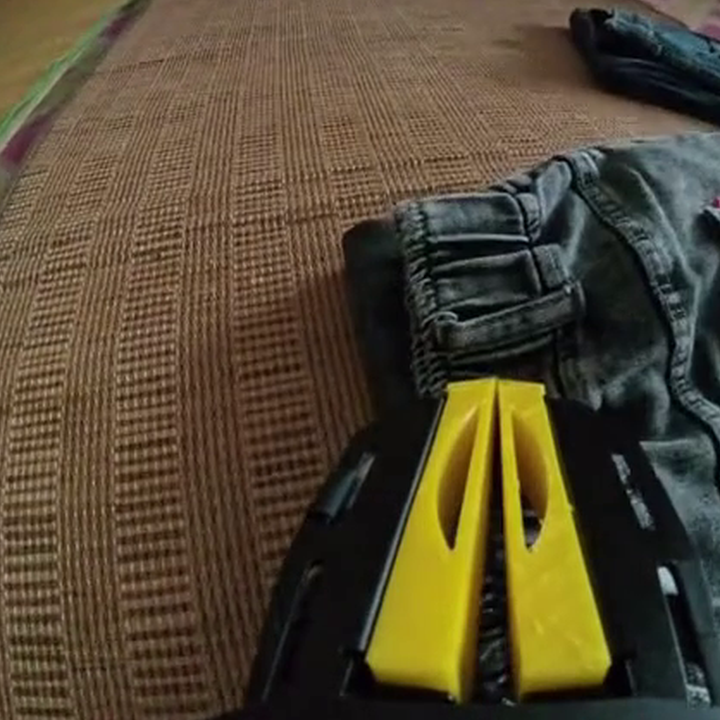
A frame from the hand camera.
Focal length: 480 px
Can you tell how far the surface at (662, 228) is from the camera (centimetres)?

19.0 centimetres

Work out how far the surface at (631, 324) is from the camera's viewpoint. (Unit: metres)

0.181 metres

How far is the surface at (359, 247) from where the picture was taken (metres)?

0.246 metres

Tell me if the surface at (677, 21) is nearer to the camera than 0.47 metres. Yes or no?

no

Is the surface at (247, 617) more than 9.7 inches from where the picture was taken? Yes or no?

no

